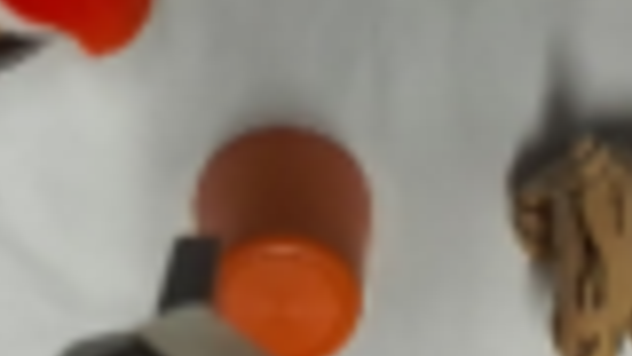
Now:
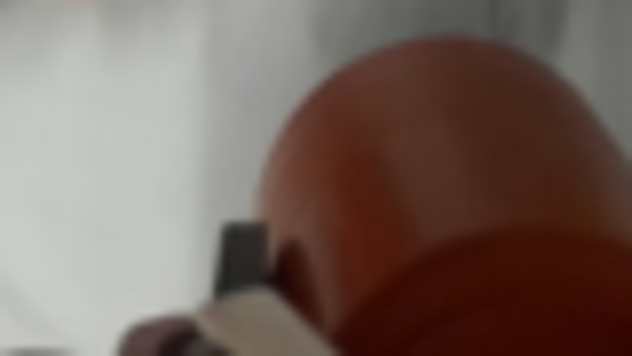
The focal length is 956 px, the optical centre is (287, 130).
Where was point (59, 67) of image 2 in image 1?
[57, 90]
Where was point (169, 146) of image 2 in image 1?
[143, 144]
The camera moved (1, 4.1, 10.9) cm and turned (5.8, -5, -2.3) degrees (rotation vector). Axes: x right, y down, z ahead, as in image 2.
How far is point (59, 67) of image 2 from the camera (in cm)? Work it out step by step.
In image 1: (57, 90)
Lens distortion: small
Corrected for the turn = (57, 90) rotated by (-5.8, 5, 2.3) degrees = (143, 179)
Disparity in y = 179 - 67 = 112 px
Pixels from centre = 179 - 130 = 49 px
Depth = (focal length * move down - pixels from centre * move ahead) / disparity = (956 * 4.1 - 49 * 10.9) / 112 = (3919.6 - 534.1) / 112 = 3385.5 / 112 = 30.2 cm
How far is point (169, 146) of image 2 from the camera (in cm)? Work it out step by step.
In image 1: (143, 144)
Lens distortion: small
Corrected for the turn = (143, 144) rotated by (-5.8, 5, 2.3) degrees = (224, 237)
Disparity in y = 237 - 146 = 91 px
Pixels from centre = 237 - 130 = 107 px
Depth = (focal length * move down - pixels from centre * move ahead) / disparity = (956 * 4.1 - 107 * 10.9) / 91 = (3919.6 - 1166.3) / 91 = 2753.3 / 91 = 30.3 cm
